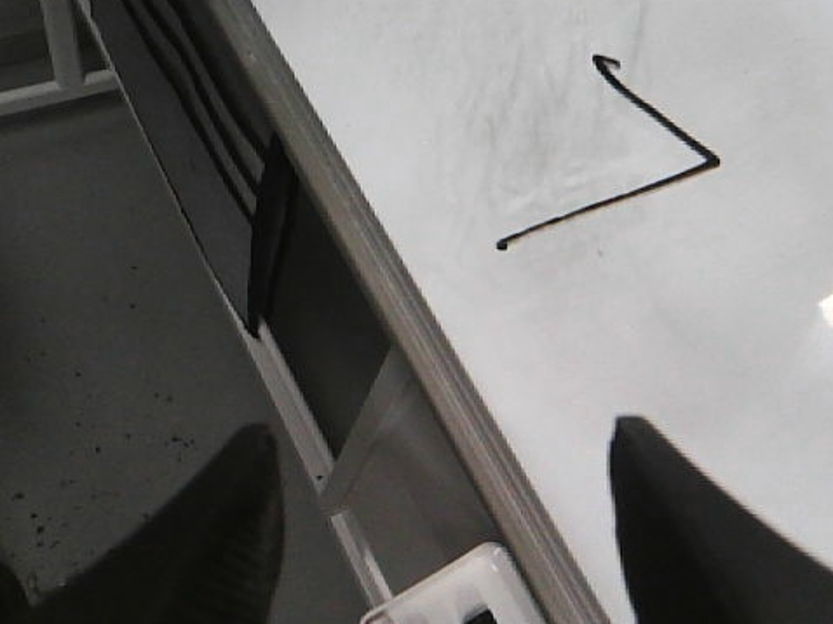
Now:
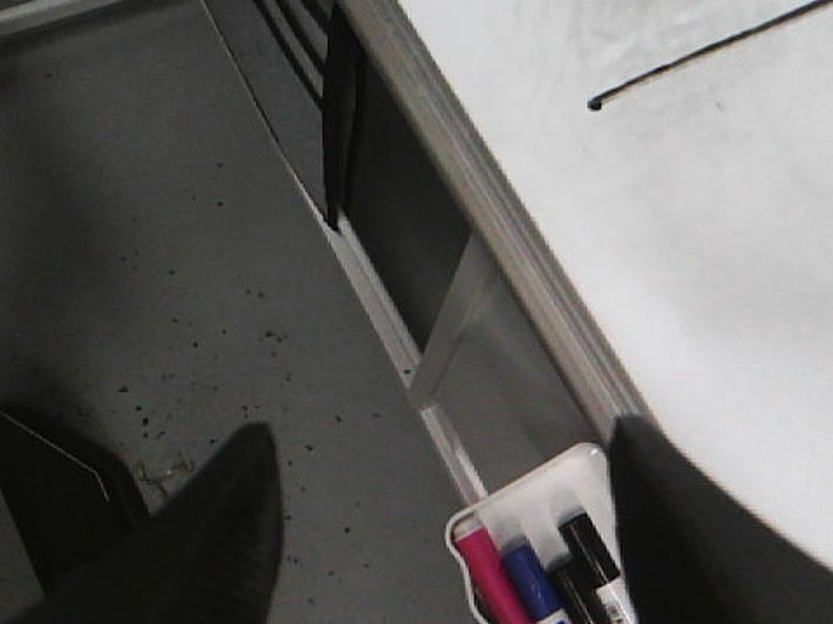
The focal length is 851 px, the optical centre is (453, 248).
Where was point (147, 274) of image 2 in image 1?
[52, 376]
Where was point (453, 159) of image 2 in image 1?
[381, 285]
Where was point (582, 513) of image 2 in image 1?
[486, 610]
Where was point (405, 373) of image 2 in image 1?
[317, 479]
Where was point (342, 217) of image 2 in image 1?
[263, 325]
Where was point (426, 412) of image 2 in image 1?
[336, 517]
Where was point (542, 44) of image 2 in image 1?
[459, 193]
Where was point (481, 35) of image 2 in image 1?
[408, 182]
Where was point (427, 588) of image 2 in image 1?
out of view
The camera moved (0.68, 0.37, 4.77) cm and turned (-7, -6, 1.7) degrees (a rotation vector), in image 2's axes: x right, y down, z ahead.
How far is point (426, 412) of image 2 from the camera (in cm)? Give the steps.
In image 1: (336, 517)
Lens distortion: small
With the camera's turn undone = (336, 517) rotated by (7, 6, -1.7) degrees = (434, 406)
Disparity in x = 434 - 426 = 8 px, too small to triangulate
Depth ~ 66.2 cm
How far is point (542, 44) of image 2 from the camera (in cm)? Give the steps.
In image 1: (459, 193)
Lens distortion: small
With the camera's turn undone = (459, 193) rotated by (7, 6, -1.7) degrees = (546, 85)
Disparity in y = 85 - 44 = 41 px
Pixels from centre = 85 - 248 = -163 px
Depth = (focal length * move down - pixels from centre * move ahead) / disparity = (851 * 0.37 - (-163) * 4.77) / 41 = (314.87 - (-777.51)) / 41 = 1092.38 / 41 = 26.6 cm
